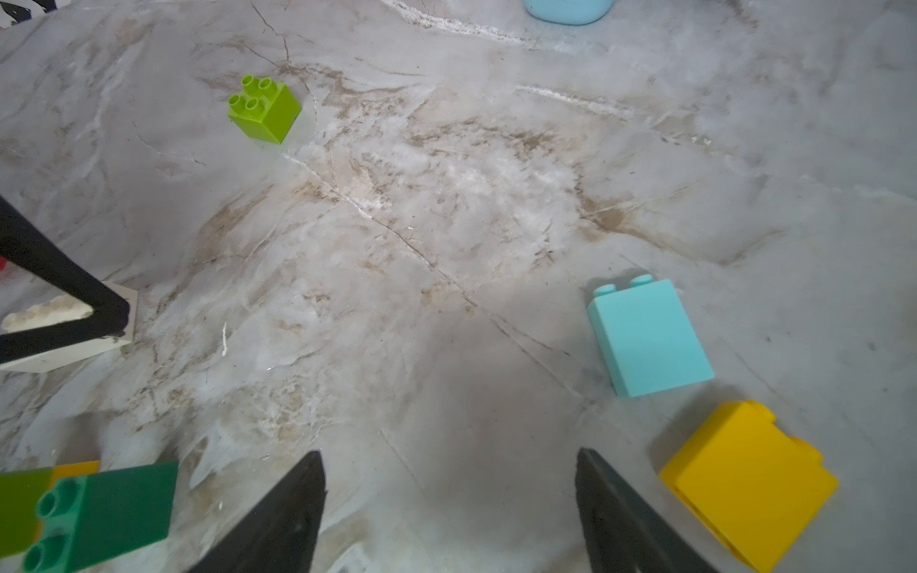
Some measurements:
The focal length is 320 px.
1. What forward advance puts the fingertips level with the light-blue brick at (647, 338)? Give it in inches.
1.7 in from the fingertips.
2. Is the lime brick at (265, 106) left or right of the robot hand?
Should be left.
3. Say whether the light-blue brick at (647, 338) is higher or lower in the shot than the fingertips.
In the shot, the light-blue brick at (647, 338) appears higher than the fingertips.
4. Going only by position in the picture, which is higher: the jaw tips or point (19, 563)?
The jaw tips are higher in the picture.
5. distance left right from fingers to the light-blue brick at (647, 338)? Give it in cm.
About 7.7 cm right.
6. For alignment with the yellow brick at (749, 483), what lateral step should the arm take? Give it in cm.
9.9 cm right.
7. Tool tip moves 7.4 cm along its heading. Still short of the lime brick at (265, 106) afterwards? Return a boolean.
true
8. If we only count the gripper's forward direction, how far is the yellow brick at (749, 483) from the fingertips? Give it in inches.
I'd say 0.3 in.
